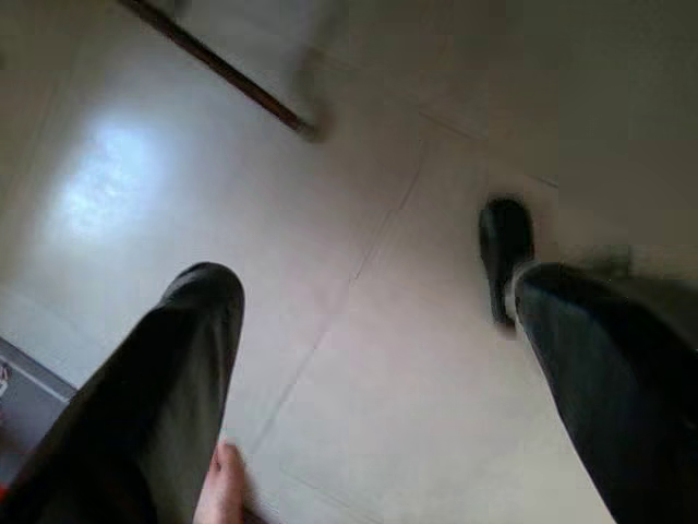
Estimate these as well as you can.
Q1. Please determine how far apart the surface at (227, 117) and the tiled floor at (360, 360) are.
A1. About 424 mm

Q2. If you stretched a string from the surface at (473, 386) straight to the surface at (61, 391), how long would it be?
A2. About 687 mm

Q3. For this image, determine the depth of the surface at (253, 253).
A3. About 688 mm

Q4. Depth estimate for the tiled floor at (360, 360), please.
A4. About 677 mm

Q5. Is the separation between the surface at (291, 314) and the camera under 900 mm? (Y/N)
A5. Y

